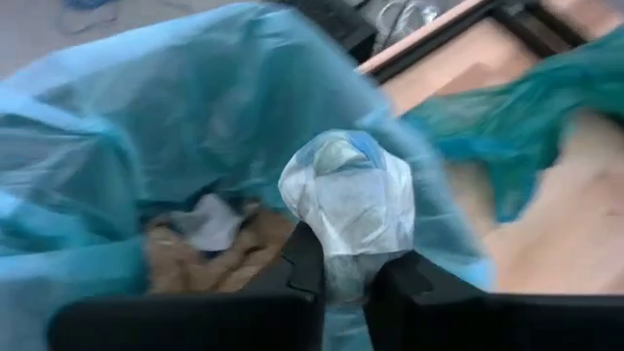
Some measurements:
[request] Check whether the distance from the camera to the spot at [543, 84] exceeds 62 centimetres.
[reply] No
[request] Does the gap between the lens and the spot at [579, 251] exceed 20 centimetres?
[reply] Yes
[request] What distance separates the spot at [591, 24] from the camera? (in cm) Tell me briefly.
[reply] Roughly 50.0 centimetres.
[request] What's the range from the camera to the spot at [40, 57]? (in cm) Tell me briefly.
[reply] Somewhere near 144.0 centimetres.
[request] please estimate depth for the spot at [555, 183]
(in cm) Tell me briefly.
[reply] That's 40.4 centimetres.
[request] Work out how far the spot at [390, 281] is from the camera's viewpoint. (in cm) Tell me briefly.
[reply] Looks like 6.9 centimetres.
